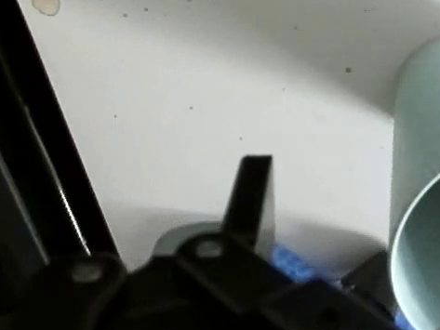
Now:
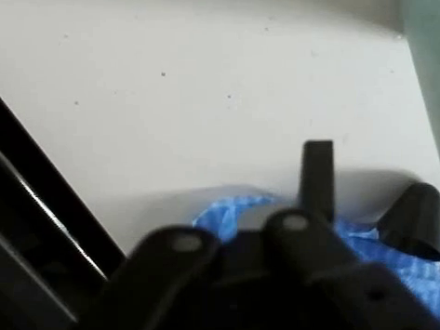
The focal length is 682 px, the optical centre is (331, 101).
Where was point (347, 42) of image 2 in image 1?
[348, 115]
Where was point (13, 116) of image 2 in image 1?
[61, 117]
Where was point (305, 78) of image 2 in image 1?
[307, 138]
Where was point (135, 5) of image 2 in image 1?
[182, 47]
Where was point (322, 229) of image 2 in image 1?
on the gripper
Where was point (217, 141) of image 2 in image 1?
[222, 176]
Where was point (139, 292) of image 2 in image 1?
on the gripper
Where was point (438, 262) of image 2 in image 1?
hidden
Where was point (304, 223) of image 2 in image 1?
on the gripper
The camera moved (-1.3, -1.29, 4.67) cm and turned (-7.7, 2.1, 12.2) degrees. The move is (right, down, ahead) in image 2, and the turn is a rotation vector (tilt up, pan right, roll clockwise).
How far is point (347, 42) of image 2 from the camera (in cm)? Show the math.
In image 1: (348, 115)
Lens distortion: small
With the camera's turn undone = (348, 115) rotated by (7.7, -2.1, -12.2) degrees = (316, 22)
Parallax in x = 316 - 347 = -31 px
Pixels from centre = 316 - 331 = -15 px
Depth = (focal length · move right - pixels from centre · move ahead) / parallax = (682 · (-1.3) - (-15) · 4.67) / (-31) = (-886.6 - (-70.05)) / (-31) = -816.55 / (-31) = 26.3 cm
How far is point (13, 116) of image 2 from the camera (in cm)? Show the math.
In image 1: (61, 117)
Lens distortion: small
With the camera's turn undone = (61, 117) rotated by (7.7, -2.1, -12.2) degrees = (32, 86)
Parallax in y = 86 - 116 = -30 px
Pixels from centre = 86 - 101 = -15 px
Depth = (focal length · move down - pixels from centre · move ahead) / parallax = (682 · (-1.29) - (-15) · 4.67) / (-30) = (-879.78 - (-70.05)) / (-30) = -809.73 / (-30) = 27.0 cm
